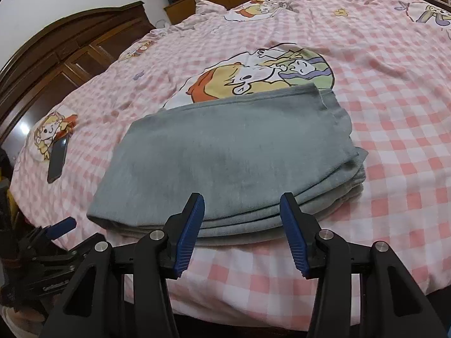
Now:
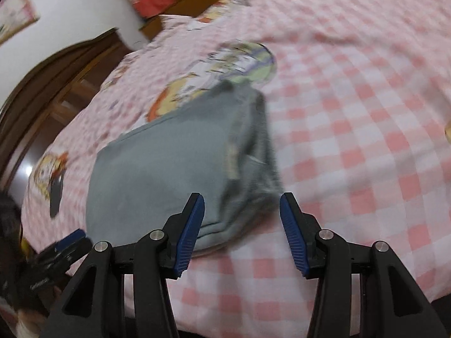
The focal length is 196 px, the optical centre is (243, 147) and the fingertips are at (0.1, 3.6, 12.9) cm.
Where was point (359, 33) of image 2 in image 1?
[407, 69]
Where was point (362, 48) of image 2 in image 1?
[408, 83]
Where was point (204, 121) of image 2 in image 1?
[282, 115]
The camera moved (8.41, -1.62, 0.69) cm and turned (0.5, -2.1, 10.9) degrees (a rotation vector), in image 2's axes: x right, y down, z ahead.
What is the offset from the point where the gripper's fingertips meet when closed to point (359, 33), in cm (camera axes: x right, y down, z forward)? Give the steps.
In image 1: (407, 69)
Lens distortion: too large to triangulate
Depth by eye: about 19.6 cm
Right of the camera: about 15.7 cm
Down from the camera: about -15.4 cm
From the fingertips = (right, down, depth) - fingertips = (15.7, -15.4, 19.6) - (0.1, 3.6, 12.9) = (15.6, -19.0, 6.7) cm
If I closed now, would that point be between the fingertips? no
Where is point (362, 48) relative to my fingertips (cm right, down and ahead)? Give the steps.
In image 1: (408, 83)
Lens distortion: too large to triangulate
Depth by eye: about 18.6 cm
Right of the camera: about 14.7 cm
Down from the camera: about -12.1 cm
From the fingertips = (right, down, depth) - fingertips = (14.7, -12.1, 18.6) - (0.1, 3.6, 12.9) = (14.6, -15.7, 5.7) cm
If I closed now, would that point be between the fingertips? no
